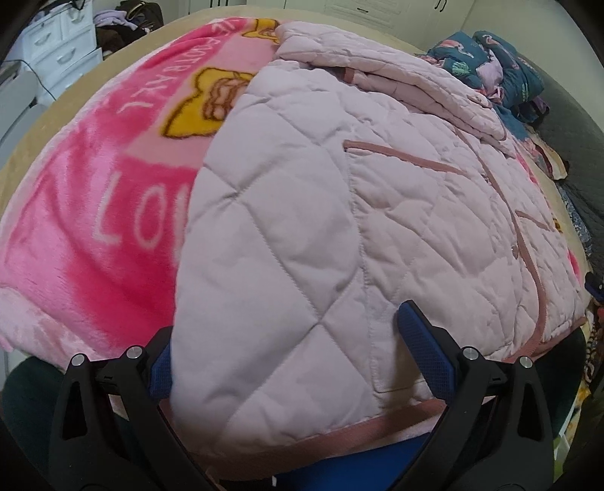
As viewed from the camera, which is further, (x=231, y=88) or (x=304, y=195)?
(x=231, y=88)

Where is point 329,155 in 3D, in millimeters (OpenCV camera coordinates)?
(18, -56, 146)

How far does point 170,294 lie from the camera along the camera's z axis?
4.29 inches

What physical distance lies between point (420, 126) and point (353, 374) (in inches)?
10.43

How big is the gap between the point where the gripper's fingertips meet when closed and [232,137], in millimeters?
109

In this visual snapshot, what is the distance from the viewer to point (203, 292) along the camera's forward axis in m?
0.08

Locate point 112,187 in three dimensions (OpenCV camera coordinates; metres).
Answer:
(-0.134, -0.038, 0.121)

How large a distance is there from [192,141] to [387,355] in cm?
20.4

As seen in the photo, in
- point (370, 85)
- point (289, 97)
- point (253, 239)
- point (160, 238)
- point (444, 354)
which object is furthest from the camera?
point (370, 85)

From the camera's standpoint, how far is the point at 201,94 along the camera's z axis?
8.13 inches

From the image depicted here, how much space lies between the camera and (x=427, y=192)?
0.15 metres

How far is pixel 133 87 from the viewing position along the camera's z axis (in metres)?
0.19

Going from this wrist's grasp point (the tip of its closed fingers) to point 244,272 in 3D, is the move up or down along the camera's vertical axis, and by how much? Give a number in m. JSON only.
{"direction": "up", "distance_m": 0.022}

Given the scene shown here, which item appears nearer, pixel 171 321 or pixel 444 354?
pixel 444 354

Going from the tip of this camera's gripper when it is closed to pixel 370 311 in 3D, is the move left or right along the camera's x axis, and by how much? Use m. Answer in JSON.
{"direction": "right", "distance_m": 0.033}

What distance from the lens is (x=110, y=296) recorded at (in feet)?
0.31

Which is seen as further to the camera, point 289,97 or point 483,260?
point 289,97

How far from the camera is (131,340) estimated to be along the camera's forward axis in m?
0.09

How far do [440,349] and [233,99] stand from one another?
27.2 cm

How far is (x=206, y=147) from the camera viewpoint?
6.57 inches

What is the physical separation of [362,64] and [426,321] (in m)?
0.31

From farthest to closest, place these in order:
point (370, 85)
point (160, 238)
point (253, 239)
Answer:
point (370, 85) > point (160, 238) > point (253, 239)

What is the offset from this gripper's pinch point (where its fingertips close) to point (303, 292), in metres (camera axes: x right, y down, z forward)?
(0.001, -0.013, -0.034)

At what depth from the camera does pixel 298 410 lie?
0.07m

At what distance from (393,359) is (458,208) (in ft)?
0.40

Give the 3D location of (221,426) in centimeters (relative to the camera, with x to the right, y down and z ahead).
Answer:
(-3.0, 7.0, 6.3)
